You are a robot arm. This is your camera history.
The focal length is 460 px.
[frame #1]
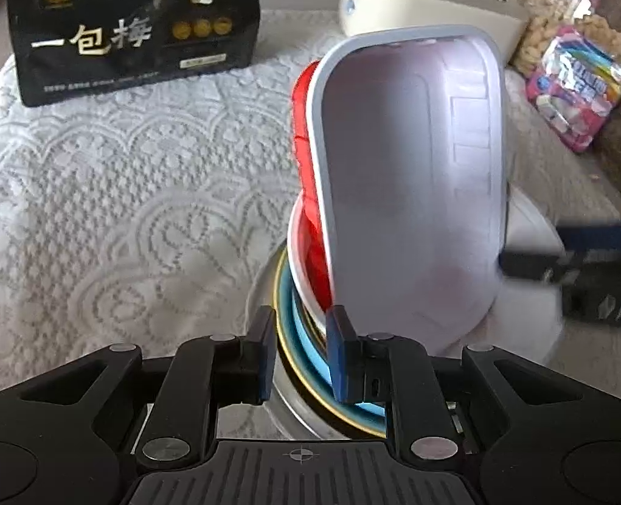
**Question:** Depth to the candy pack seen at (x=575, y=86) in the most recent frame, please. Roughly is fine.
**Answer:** Roughly 50 centimetres.

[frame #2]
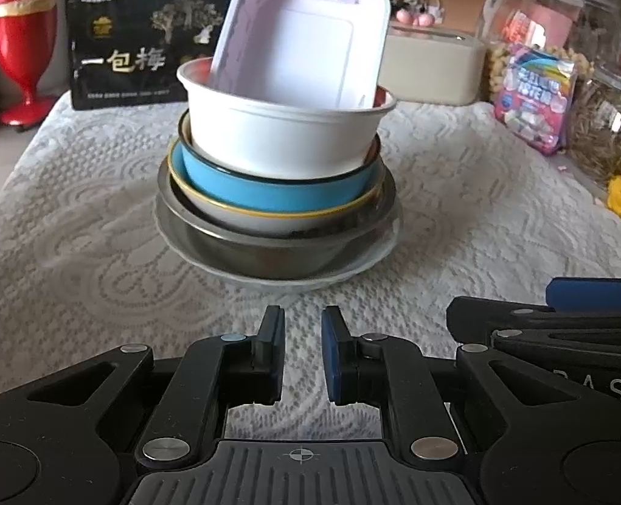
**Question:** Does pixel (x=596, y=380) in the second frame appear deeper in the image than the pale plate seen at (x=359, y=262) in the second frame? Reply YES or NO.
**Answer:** NO.

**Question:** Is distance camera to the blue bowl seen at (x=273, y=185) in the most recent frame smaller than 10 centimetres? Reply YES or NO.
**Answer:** NO.

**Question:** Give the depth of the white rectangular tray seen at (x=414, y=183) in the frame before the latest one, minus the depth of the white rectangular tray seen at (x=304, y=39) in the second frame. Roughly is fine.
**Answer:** -12 centimetres.

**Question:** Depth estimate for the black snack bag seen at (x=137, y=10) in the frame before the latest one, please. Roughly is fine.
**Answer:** Roughly 33 centimetres.

